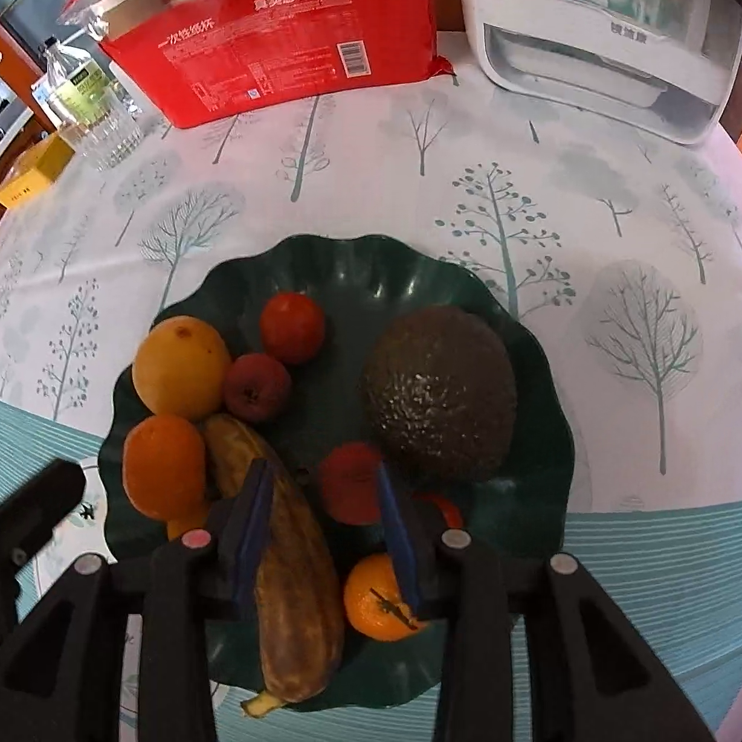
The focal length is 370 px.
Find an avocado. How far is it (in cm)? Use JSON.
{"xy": [438, 391], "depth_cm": 12.2}
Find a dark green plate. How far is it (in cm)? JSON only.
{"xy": [364, 282], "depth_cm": 18.6}
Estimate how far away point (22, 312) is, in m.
0.308
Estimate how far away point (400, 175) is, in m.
0.224
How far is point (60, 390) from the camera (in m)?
0.251
